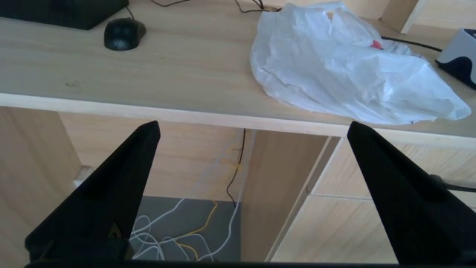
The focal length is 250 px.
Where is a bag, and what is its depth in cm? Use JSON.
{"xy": [349, 60], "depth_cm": 23.9}
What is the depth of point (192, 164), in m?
1.05
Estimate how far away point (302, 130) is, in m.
0.30
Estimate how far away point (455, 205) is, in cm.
7.8
